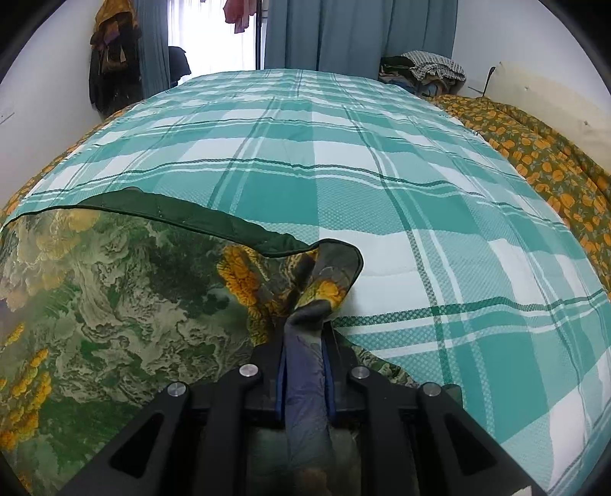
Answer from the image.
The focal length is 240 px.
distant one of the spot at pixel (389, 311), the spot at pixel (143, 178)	the spot at pixel (143, 178)
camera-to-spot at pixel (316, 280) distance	112 mm
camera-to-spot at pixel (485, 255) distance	167 mm
